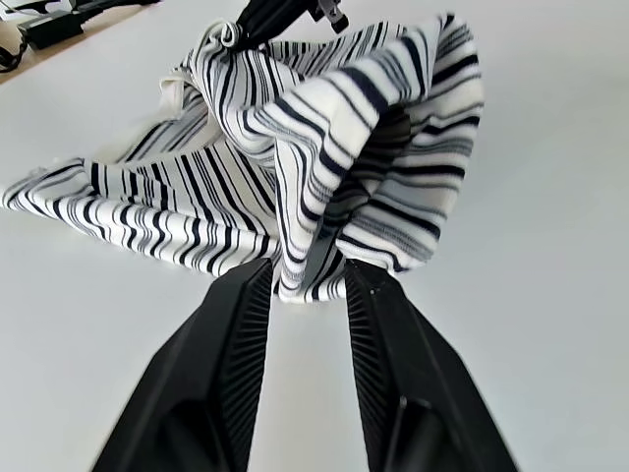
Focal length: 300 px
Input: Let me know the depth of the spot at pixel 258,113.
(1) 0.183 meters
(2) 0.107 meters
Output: (2) 0.107 meters
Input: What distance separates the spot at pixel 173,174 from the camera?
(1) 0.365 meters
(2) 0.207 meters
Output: (2) 0.207 meters
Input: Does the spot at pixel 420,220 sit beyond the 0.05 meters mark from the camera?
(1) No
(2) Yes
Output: (2) Yes
